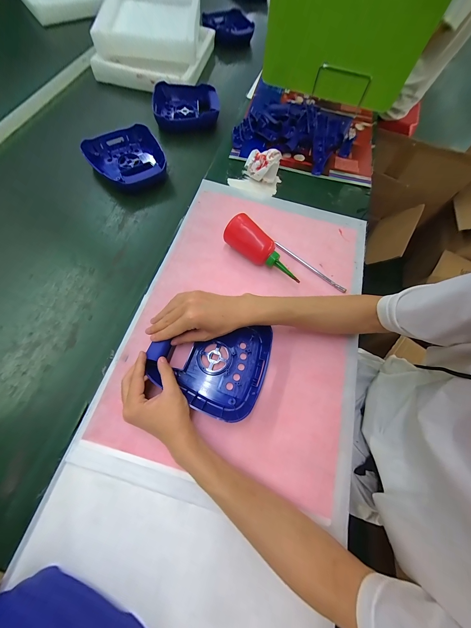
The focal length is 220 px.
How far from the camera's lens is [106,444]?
0.322 m

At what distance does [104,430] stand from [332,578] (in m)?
0.325

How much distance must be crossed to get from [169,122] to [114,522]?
32.69 inches

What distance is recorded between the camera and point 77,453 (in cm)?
31.5

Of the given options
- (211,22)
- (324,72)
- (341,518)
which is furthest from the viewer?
(211,22)

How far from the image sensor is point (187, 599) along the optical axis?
0.270 m

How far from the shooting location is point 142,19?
2.442ft

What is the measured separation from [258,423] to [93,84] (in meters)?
1.012

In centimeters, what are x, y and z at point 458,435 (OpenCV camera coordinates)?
(26.8, 14.6, 26.9)

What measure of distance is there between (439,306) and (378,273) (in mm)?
1489

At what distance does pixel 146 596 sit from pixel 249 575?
12.7cm

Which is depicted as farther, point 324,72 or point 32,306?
point 324,72

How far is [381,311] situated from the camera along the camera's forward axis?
34.2cm

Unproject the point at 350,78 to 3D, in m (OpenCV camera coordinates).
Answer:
(0.337, -0.688, 0.652)

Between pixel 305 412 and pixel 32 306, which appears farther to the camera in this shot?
pixel 32 306

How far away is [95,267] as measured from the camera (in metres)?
0.447

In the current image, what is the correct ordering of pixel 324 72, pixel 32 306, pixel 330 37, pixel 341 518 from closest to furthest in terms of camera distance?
pixel 341 518, pixel 32 306, pixel 330 37, pixel 324 72

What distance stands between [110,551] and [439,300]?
1.699 ft

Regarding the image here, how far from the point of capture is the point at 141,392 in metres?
0.298

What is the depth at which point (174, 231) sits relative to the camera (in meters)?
0.485

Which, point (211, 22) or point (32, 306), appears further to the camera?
point (211, 22)

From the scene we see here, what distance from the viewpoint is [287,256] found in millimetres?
471

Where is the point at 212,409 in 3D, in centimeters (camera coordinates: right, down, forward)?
(-3.5, 14.9, 34.6)
